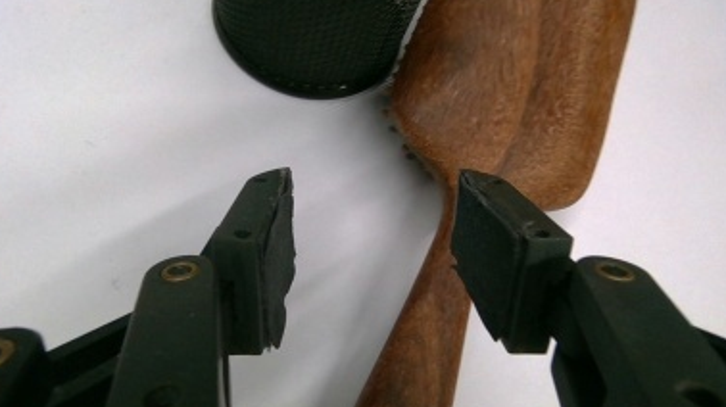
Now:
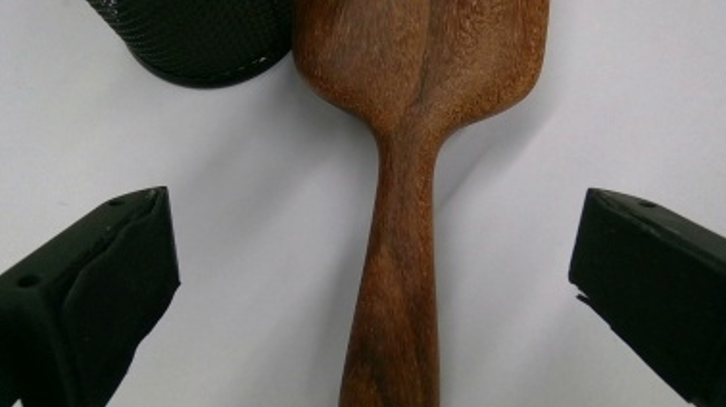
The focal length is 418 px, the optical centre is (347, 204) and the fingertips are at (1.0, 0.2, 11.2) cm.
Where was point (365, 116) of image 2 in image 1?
[446, 172]
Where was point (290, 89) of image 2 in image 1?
[358, 122]
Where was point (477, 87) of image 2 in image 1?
[544, 183]
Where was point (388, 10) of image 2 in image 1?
[493, 93]
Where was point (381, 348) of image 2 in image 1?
[407, 393]
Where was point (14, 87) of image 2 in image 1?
[77, 9]
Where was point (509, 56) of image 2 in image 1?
[572, 168]
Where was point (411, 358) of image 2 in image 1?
out of view
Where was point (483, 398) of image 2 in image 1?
out of view
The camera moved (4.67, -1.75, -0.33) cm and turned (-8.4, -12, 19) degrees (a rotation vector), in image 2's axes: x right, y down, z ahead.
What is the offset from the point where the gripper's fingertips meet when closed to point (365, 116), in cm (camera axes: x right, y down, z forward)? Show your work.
Match in image 1: (446, 172)
Lens distortion: small
Without the rotation = (446, 172) rotated by (8.4, 12, -19) degrees = (519, 56)
Disparity in x = 519 - 365 = 154 px
Pixels from centre = 519 - 347 = 172 px
Depth = (focal length * move right - pixels from centre * move ahead) / disparity = (418 * 4.67 - 172 * (-0.33)) / 154 = (1952.06 - (-56.76)) / 154 = 2008.82 / 154 = 13.0 cm
Right of the camera = (x - centre x) * depth / focal length = (365 - 347) * 13.0 / 418 = 0.6 cm
Down from the camera = (y - centre y) * depth / focal length = (116 - 204) * 13.0 / 418 = -2.7 cm
Offset = (right, down, depth) - fingertips = (0.6, -2.7, 13.0) - (1.0, 0.2, 11.2) = (-0.4, -2.9, 1.8) cm
Would the fingertips close on that exact spot? no
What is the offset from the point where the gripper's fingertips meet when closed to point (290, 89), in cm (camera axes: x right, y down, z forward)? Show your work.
Match in image 1: (358, 122)
Lens distortion: small
Without the rotation = (358, 122) rotated by (8.4, 12, -19) degrees = (408, 40)
Disparity in x = 408 - 290 = 118 px
Pixels from centre = 408 - 347 = 61 px
Depth = (focal length * move right - pixels from centre * move ahead) / disparity = (418 * 4.67 - 61 * (-0.33)) / 118 = (1952.06 - (-20.13)) / 118 = 1972.19 / 118 = 16.7 cm
Right of the camera = (x - centre x) * depth / focal length = (290 - 347) * 16.7 / 418 = -2.3 cm
Down from the camera = (y - centre y) * depth / focal length = (89 - 204) * 16.7 / 418 = -4.6 cm
Offset = (right, down, depth) - fingertips = (-2.3, -4.6, 16.7) - (1.0, 0.2, 11.2) = (-3.3, -4.8, 5.5) cm
Would the fingertips close on that exact spot? no
